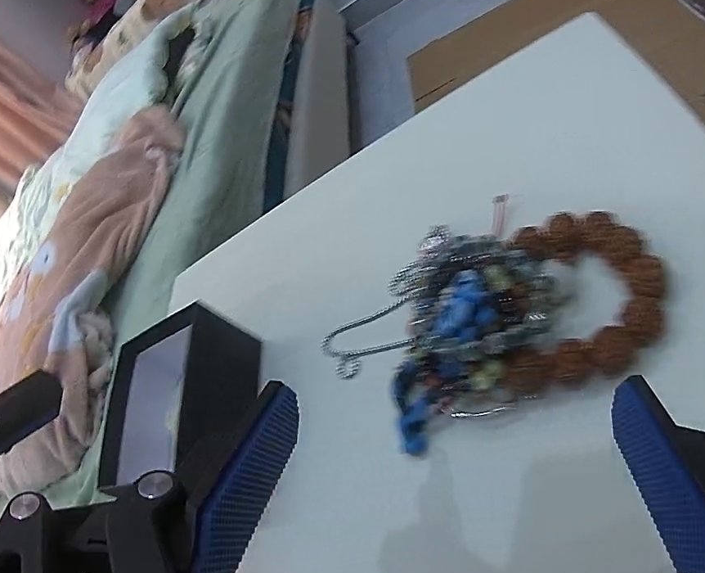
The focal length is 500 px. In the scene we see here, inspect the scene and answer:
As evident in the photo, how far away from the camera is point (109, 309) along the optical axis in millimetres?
601

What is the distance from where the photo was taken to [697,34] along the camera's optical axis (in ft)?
2.374

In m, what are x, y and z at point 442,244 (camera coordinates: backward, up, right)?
(-0.274, 0.023, 0.049)

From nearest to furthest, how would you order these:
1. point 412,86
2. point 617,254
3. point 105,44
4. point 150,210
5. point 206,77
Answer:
point 617,254
point 150,210
point 206,77
point 412,86
point 105,44

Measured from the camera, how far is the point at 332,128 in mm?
1049

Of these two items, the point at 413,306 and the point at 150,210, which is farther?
the point at 150,210

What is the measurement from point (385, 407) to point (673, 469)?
19.0cm

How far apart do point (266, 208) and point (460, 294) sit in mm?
563

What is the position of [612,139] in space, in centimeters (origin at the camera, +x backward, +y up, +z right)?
(-23.1, 7.7, 13.5)

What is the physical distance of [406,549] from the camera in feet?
0.682

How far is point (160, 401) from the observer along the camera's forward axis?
0.371 metres

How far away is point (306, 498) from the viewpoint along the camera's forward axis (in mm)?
261

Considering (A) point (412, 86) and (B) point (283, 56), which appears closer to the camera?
(B) point (283, 56)

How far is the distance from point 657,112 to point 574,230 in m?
0.088

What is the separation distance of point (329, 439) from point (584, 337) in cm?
14.7

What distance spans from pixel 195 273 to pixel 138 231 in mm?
228

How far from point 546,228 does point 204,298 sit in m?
0.313

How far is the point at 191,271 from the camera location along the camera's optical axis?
0.480m

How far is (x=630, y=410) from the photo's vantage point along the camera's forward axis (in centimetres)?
9.5

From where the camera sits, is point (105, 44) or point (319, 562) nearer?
point (319, 562)

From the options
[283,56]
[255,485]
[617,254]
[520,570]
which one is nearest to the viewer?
[255,485]

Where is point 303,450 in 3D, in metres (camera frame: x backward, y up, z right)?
(-0.280, -0.094, -0.030)

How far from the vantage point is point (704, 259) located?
0.563 ft
